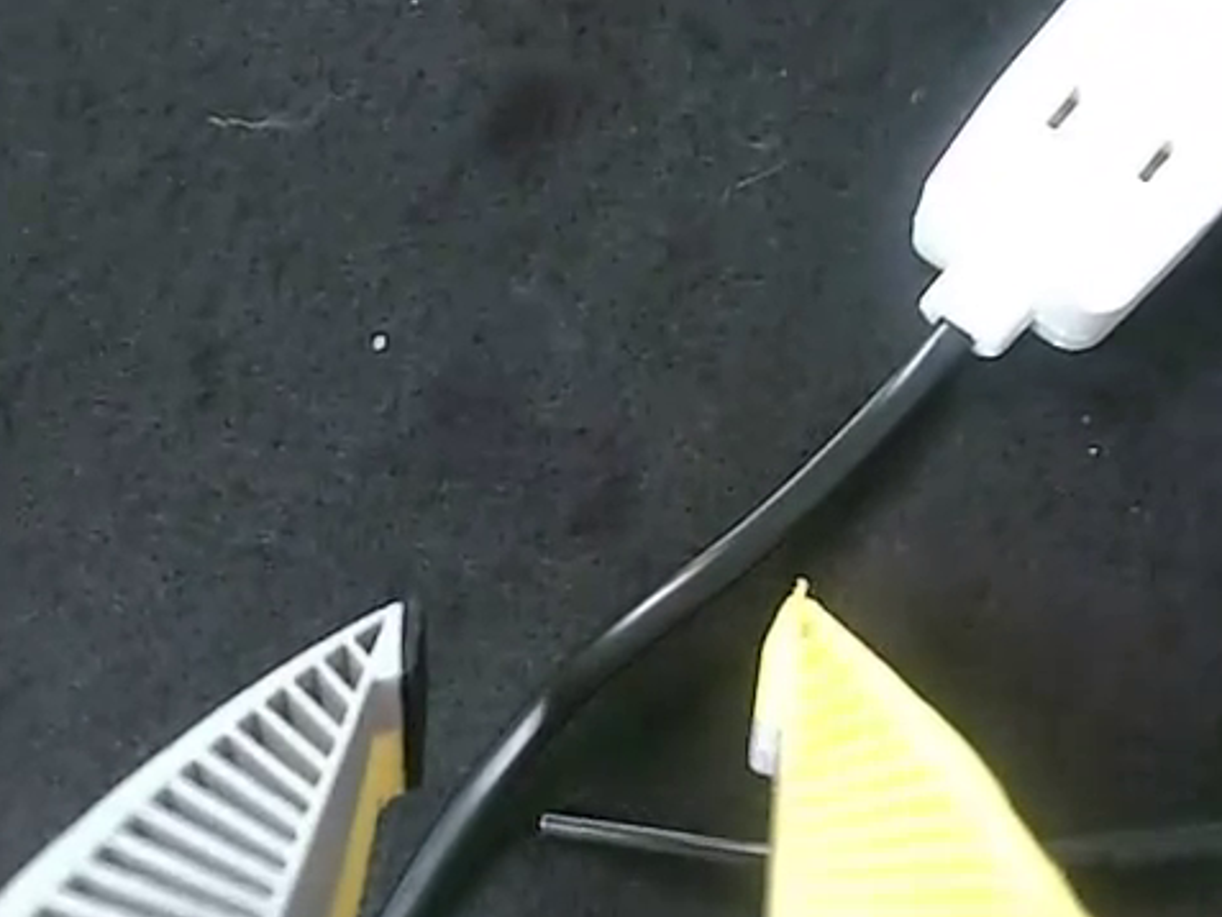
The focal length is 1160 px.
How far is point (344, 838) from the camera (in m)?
0.10
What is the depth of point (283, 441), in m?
0.18
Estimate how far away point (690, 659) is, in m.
0.15
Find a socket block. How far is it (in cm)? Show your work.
Position in the image: (1113, 126)
Opposite edges: (1020, 52), (1215, 217)
Apparent size = √((1215 - 1020)² + (217 - 52)²) = 255 px
Physical size ≈ 3.0 cm
Distance = focal length · physical size / apparent size = 1160 · 3.0 / 255 = 13.6 cm
